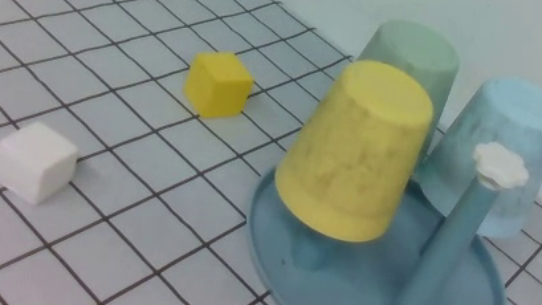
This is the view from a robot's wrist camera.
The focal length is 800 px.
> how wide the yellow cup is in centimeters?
Around 5.6 centimeters, I'd say.
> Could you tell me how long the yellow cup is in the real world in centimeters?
It comes to about 8.6 centimeters.
